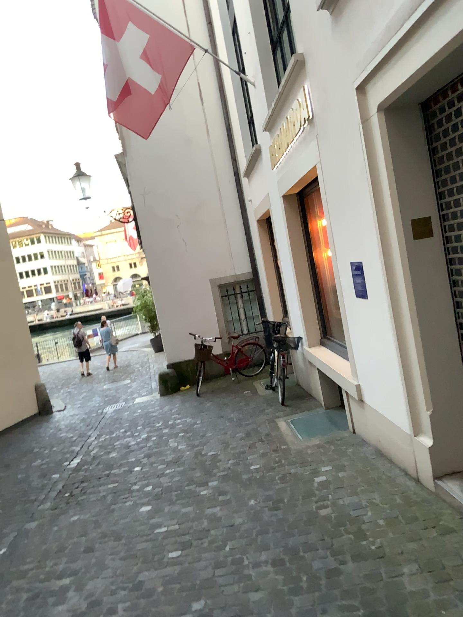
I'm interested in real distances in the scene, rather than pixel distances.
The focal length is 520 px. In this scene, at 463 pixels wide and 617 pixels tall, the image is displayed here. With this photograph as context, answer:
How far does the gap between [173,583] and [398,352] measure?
6.33 feet

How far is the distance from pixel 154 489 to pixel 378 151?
333 cm

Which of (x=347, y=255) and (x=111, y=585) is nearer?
(x=111, y=585)

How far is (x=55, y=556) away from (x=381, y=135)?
3531 mm

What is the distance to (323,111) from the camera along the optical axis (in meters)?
3.91

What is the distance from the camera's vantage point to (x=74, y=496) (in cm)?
483

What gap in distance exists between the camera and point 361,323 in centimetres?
405

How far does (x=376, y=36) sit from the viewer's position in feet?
8.75

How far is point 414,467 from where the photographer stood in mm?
3371

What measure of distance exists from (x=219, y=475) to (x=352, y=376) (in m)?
1.46

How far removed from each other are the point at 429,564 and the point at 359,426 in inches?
84.9

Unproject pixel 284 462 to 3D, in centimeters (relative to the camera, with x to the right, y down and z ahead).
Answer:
(47, 139, 446)

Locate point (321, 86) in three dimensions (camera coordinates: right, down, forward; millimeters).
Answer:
(681, -1622, 3889)

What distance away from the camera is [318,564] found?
269 cm

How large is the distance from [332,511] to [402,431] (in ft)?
2.42

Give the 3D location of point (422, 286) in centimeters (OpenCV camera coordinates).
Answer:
(116, -9, 311)

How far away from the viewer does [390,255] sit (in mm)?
3234

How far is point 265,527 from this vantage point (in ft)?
10.7

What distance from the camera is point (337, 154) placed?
3729 millimetres
